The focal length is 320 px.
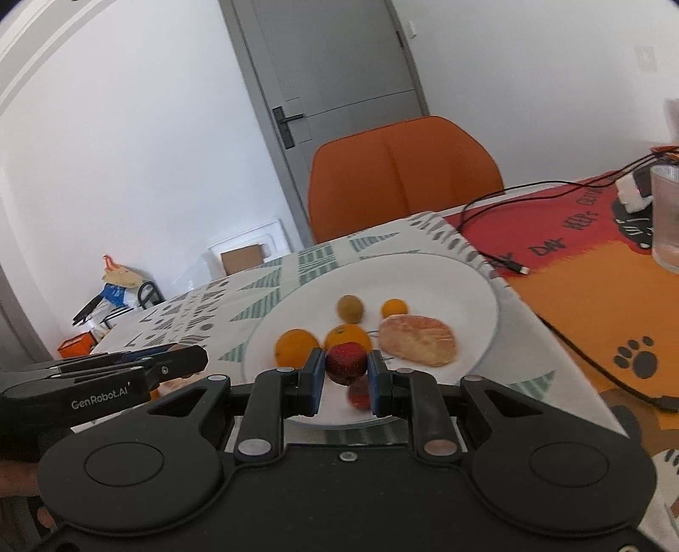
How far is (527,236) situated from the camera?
0.361 m

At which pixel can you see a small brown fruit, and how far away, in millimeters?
[349, 307], 291 millimeters

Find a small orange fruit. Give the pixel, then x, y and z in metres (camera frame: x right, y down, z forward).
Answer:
(394, 307), at (0.039, 0.023, 0.270)

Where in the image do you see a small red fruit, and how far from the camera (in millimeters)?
(346,364), 123 millimeters

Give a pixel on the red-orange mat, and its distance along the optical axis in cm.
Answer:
(594,271), 25.5 cm

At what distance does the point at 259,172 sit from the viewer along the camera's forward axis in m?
1.581

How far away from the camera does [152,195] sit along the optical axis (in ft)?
5.067

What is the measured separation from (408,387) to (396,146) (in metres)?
0.758

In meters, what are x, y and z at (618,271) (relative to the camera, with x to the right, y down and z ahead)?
(0.280, -0.010, 0.239)

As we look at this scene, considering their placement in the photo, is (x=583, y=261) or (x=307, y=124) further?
(x=307, y=124)

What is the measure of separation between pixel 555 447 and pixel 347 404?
0.576 ft

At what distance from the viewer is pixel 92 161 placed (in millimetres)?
1381

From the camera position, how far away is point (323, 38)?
50.98 inches

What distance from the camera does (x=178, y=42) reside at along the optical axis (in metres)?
1.185

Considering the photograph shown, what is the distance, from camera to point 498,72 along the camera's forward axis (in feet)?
2.593

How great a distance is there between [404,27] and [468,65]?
2.087 ft

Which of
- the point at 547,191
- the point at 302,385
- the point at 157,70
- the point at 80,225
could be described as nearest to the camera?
the point at 302,385

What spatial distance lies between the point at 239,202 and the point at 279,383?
1.720m

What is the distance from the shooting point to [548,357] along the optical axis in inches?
7.18

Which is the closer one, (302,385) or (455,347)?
(302,385)

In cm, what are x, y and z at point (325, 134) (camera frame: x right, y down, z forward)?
(-12.0, -76.1, 152.6)

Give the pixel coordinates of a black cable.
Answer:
(581, 354)
